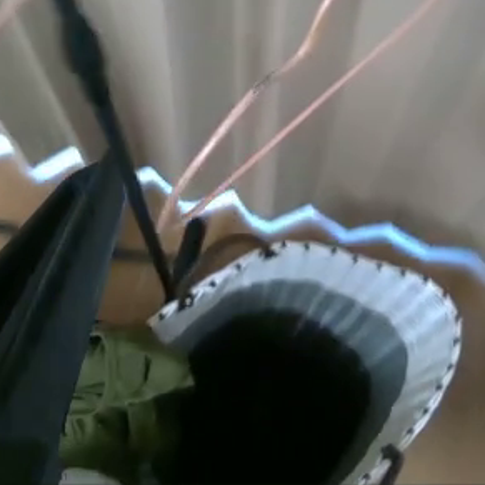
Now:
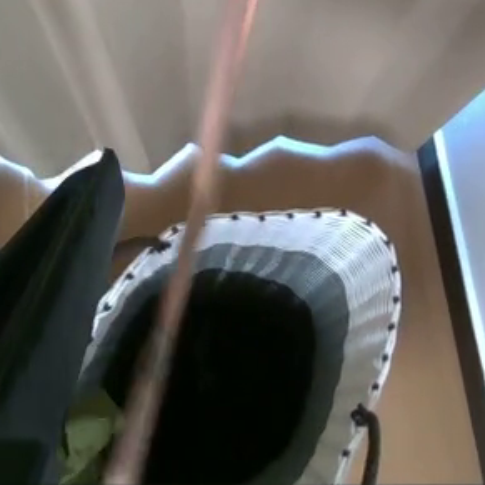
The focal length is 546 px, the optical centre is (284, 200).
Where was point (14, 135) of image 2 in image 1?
[180, 157]
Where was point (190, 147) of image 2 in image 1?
[309, 208]
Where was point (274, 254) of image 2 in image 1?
[353, 308]
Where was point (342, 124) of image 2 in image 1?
[447, 228]
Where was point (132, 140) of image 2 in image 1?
[268, 189]
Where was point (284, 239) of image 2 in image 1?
[366, 293]
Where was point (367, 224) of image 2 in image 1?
[443, 295]
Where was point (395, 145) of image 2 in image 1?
out of view
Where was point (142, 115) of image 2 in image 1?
[281, 169]
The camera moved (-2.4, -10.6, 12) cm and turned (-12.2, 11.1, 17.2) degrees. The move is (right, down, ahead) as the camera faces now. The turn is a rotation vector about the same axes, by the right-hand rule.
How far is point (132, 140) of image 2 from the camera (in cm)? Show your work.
Match in image 1: (268, 189)
Lens distortion: small
Without the rotation = (268, 189) rotated by (12.2, -11.1, -17.2) degrees = (139, 92)
Disparity in y = 92 - 140 = -48 px
Pixels from centre = 92 - 200 = -108 px
Depth = (focal length × move down - pixels from centre × move ahead) / disparity = (546 × (-10.6) - (-108) × 12) / (-48) = (-5787.6 - (-1296)) / (-48) = -4491.6 / (-48) = 93.6 cm
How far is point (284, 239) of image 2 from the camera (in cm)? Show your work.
Match in image 1: (366, 293)
Lens distortion: small
Without the rotation = (366, 293) rotated by (12.2, -11.1, -17.2) degrees = (267, 165)
Disparity in y = 165 - 239 = -74 px
Pixels from centre = 165 - 200 = -35 px
Depth = (focal length × move down - pixels from centre × move ahead) / disparity = (546 × (-10.6) - (-35) × 12) / (-74) = (-5787.6 - (-420)) / (-74) = -5367.6 / (-74) = 72.5 cm
